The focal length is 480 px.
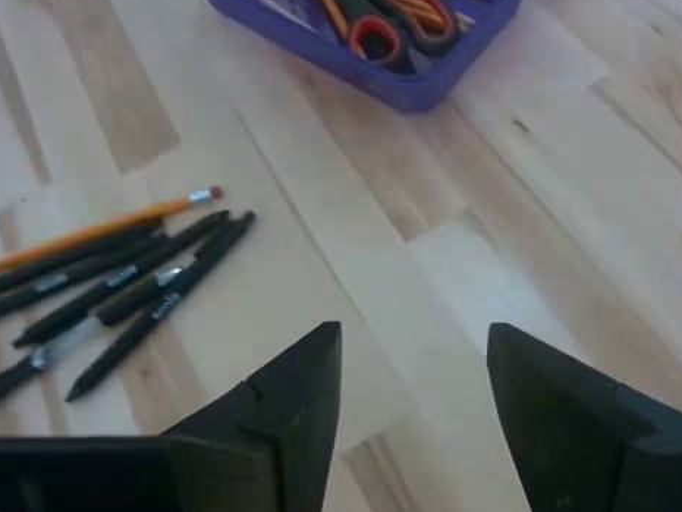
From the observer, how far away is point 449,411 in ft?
0.778

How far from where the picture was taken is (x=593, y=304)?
0.243 meters

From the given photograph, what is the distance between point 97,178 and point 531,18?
0.317 metres

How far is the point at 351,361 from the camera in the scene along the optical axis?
0.255m

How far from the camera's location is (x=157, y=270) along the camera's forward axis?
0.296 m

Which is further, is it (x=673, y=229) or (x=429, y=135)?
(x=429, y=135)

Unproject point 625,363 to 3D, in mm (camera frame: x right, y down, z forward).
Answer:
(143, 54, 230)

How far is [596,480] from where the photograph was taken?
0.203 ft

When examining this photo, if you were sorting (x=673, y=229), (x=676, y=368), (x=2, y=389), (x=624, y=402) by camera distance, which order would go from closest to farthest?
(x=624, y=402) → (x=676, y=368) → (x=673, y=229) → (x=2, y=389)

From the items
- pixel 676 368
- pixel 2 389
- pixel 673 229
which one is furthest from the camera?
pixel 2 389

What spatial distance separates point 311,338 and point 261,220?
21.0 centimetres

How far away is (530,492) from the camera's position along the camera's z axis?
81 millimetres

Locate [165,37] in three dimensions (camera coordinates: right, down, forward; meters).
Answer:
(-0.135, -0.168, 0.374)

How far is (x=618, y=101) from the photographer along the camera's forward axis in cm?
28.5

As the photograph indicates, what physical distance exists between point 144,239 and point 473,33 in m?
0.240

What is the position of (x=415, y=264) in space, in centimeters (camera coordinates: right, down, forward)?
(4.3, 0.5, 26.9)

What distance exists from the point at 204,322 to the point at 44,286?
0.345 ft

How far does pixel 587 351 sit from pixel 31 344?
31.4 centimetres

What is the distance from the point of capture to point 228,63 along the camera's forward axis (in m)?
0.352

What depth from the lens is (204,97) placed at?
13.52 inches

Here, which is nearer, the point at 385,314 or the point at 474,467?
the point at 474,467

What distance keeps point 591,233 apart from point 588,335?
0.191 ft

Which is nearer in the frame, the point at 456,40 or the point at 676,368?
the point at 676,368
